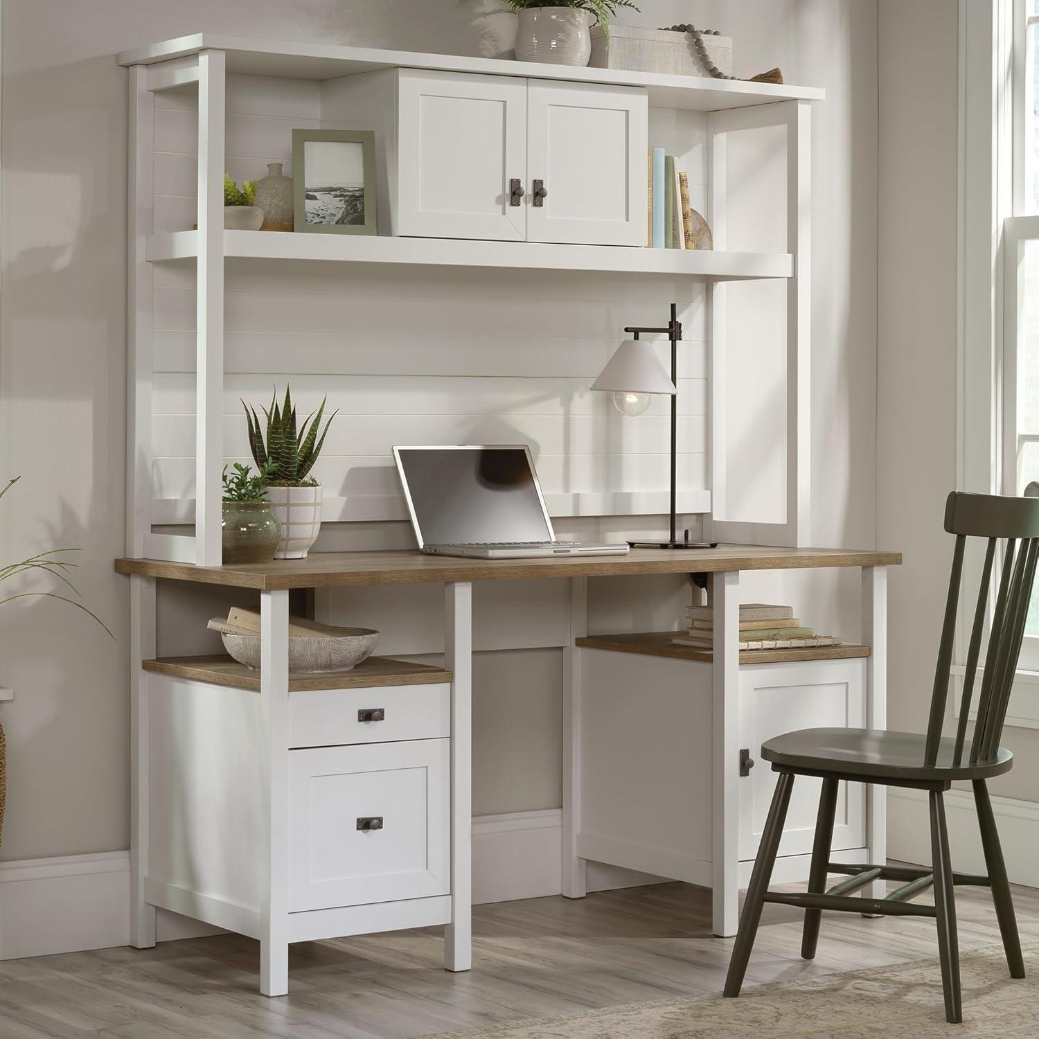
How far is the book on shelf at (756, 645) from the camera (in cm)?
621.5
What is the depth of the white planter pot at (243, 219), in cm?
563.6
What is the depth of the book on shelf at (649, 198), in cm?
643.0
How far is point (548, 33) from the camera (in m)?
6.142
